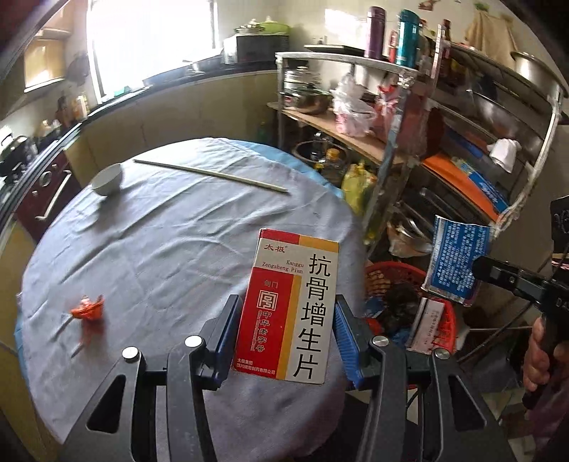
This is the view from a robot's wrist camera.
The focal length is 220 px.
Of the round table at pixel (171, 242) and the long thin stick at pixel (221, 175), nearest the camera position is the round table.
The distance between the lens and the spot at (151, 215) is 40 cm.
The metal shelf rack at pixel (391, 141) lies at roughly 51 cm from the camera.
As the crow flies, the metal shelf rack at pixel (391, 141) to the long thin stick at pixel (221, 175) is 46 cm.
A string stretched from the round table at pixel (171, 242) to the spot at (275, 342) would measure 32 cm.
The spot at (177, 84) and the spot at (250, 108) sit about 57 cm from each other.
